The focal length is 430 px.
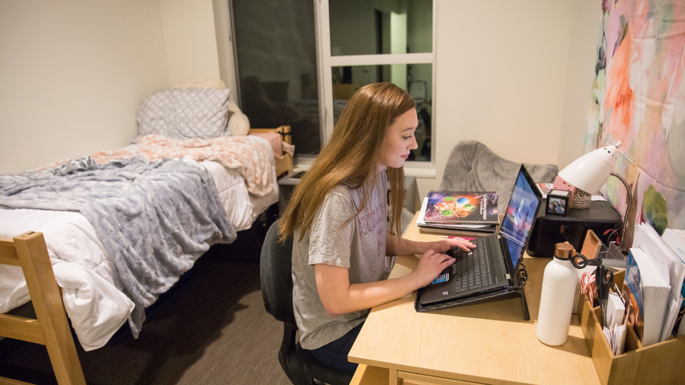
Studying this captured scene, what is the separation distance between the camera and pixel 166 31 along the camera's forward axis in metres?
3.46

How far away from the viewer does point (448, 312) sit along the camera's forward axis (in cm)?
97

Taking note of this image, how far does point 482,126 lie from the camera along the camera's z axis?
9.30 ft

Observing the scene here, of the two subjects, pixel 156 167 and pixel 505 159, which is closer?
pixel 156 167

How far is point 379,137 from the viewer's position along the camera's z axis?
3.47 ft

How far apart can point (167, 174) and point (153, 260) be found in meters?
0.48

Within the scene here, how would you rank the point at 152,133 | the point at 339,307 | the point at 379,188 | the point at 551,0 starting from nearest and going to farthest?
the point at 339,307, the point at 379,188, the point at 551,0, the point at 152,133

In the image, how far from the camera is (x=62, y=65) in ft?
8.71

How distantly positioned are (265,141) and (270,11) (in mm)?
1131

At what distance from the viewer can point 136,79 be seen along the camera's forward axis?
10.6 feet

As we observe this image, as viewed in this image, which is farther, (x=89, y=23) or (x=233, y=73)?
(x=233, y=73)

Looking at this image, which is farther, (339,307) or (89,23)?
(89,23)

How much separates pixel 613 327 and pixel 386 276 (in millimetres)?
628

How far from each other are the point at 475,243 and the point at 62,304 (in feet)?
4.50

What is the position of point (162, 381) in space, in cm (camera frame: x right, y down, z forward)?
(-76, 79, 179)

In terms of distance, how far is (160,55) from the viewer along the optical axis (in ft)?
11.3

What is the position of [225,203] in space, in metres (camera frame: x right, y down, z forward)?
(-0.68, 0.06, 2.48)

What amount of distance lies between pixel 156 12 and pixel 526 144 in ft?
9.71

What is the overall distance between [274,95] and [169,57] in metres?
0.91

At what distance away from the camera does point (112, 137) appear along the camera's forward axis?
305 cm

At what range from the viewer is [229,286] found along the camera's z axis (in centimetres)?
258

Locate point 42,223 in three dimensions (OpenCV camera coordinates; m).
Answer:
(-1.11, 0.12, 1.58)

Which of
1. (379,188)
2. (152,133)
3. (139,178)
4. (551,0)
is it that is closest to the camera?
(379,188)
